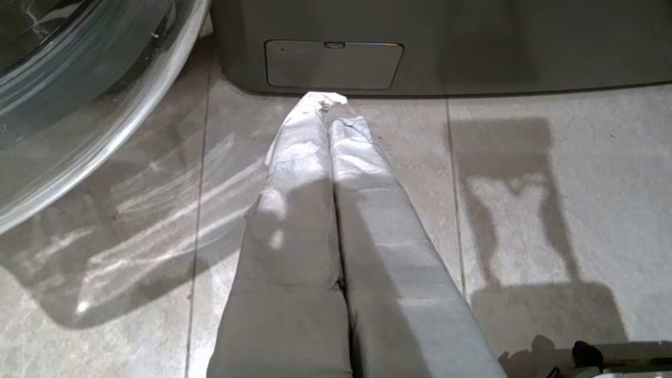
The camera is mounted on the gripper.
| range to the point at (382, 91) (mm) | 745 |
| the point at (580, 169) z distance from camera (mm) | 768 |
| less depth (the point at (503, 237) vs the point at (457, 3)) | point at (457, 3) |
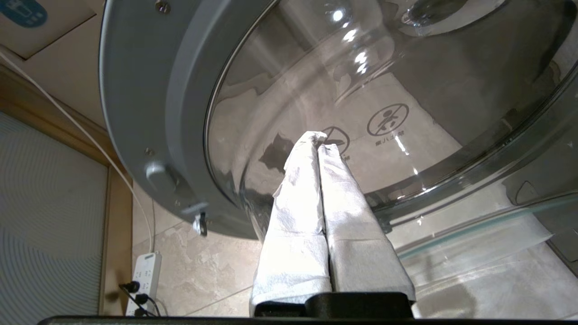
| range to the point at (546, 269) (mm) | 639 |
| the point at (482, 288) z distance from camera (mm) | 668 |
